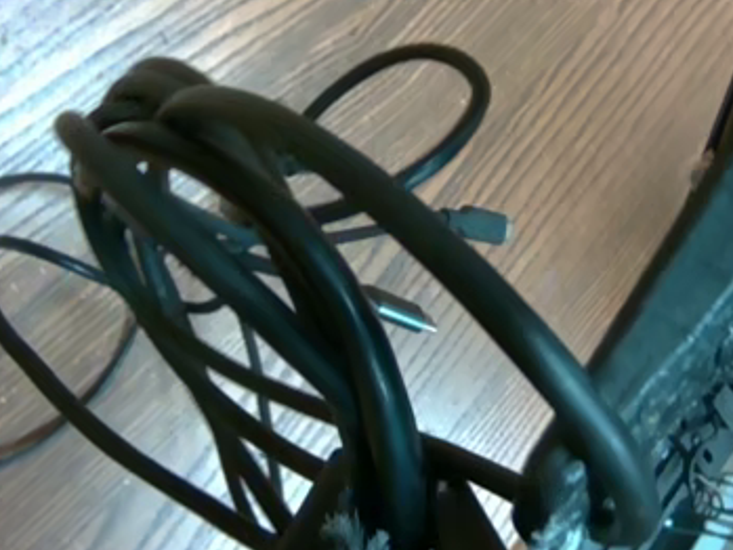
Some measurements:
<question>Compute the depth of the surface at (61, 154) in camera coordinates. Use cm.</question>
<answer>30.3 cm.</answer>
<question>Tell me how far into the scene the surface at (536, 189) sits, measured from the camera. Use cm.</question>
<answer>40.5 cm.</answer>
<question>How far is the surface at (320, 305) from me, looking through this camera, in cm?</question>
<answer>8.4 cm.</answer>
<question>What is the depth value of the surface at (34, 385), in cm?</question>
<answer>29.9 cm.</answer>
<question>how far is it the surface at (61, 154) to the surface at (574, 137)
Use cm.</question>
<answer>28.7 cm.</answer>
